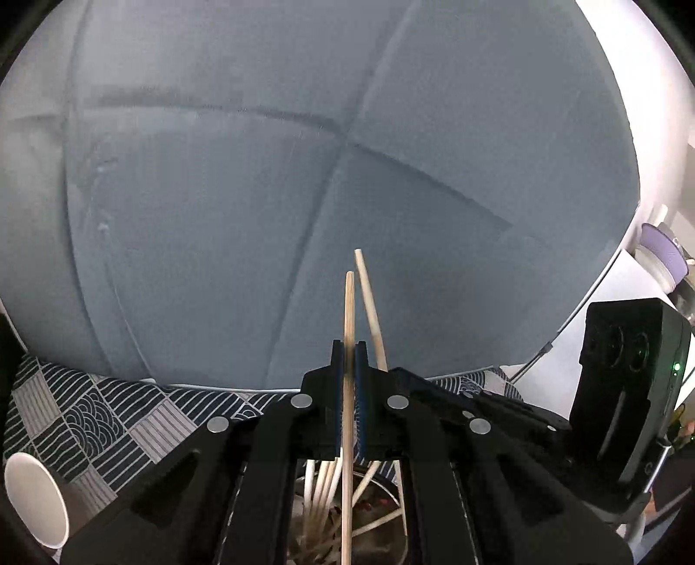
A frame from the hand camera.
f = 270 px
Let me know the depth of the spot at [532, 148].
A) 11.4 inches
B) 4.6 inches
C) 7.2 inches
D) 2.9 inches
Answer: C
Which is the more distant of the spot at [315, 181] and the spot at [217, 92]?
A) the spot at [315, 181]
B) the spot at [217, 92]
Answer: A
I'm wondering how far the spot at [253, 403] is from the spot at [562, 386].
A) 17.8 inches
B) 36.6 inches
Answer: B
Depth reading at the spot at [562, 386]?
A) 39.7 inches
B) 15.4 inches
C) 24.8 inches
Answer: C
What's the 3D distance the spot at [217, 92] to the spot at [157, 243]?
A) 1.3 inches
B) 2.4 inches
C) 4.3 inches
Answer: C
How far is it from the spot at [315, 181] over to the spot at [171, 112]?
A) 4.0 inches
B) 5.9 inches
C) 8.5 inches
Answer: A
Is the spot at [253, 403] nearer to the camera than the spot at [171, 112], or the other way round?
A) the spot at [253, 403]
B) the spot at [171, 112]
Answer: B
